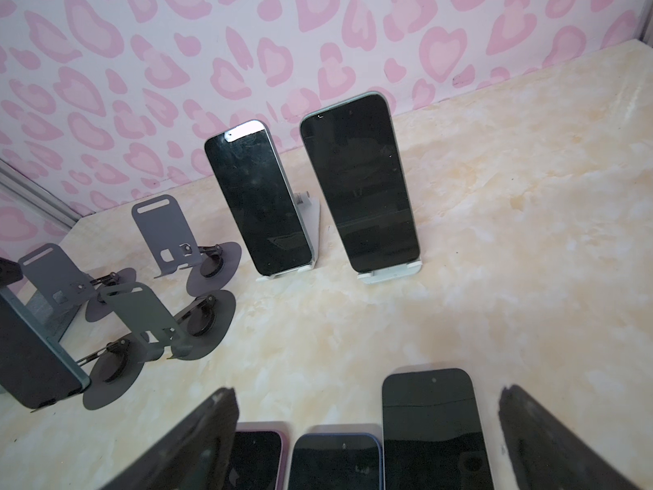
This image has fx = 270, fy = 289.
(1) If a hook dragged the dark phone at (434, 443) horizontally until it reached the nearer side edge of the picture, would it move left or right?
Solution: right
(2) Suppose you trimmed away the right half of the picture. Would most of the dark phone remain?
Solution: no
